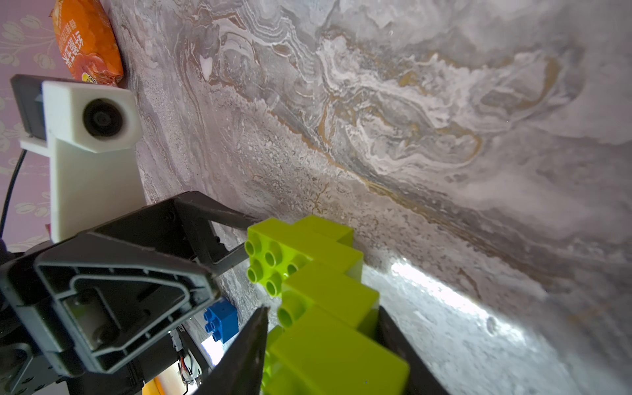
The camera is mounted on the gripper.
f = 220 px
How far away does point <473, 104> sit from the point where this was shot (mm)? 84
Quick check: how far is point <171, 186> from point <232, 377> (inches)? 11.4
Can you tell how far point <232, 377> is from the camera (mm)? 64
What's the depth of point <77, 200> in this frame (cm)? 12.9
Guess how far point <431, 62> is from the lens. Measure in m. 0.090
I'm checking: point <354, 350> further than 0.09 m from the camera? no
